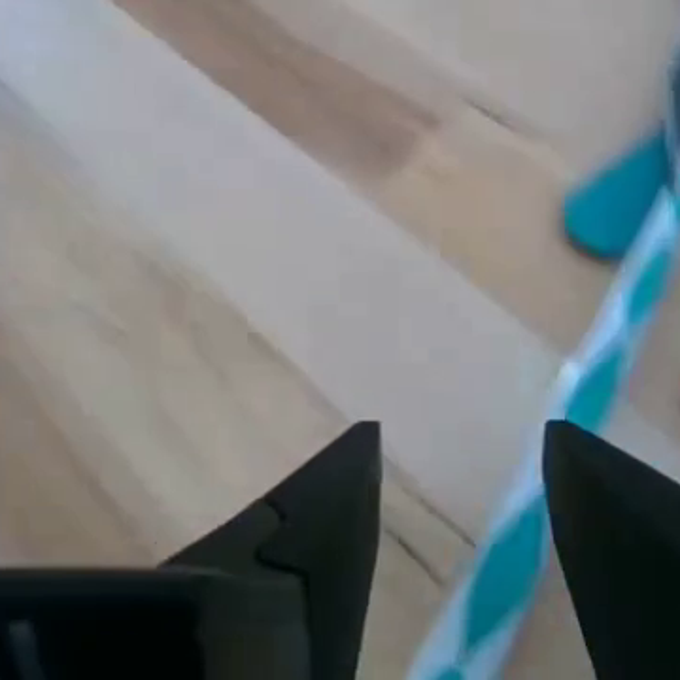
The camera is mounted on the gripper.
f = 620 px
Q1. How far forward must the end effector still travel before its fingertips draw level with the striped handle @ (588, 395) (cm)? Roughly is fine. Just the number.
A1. 2

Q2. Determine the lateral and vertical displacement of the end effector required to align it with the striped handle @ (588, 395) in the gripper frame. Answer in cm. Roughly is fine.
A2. 3 to the right and 0 up

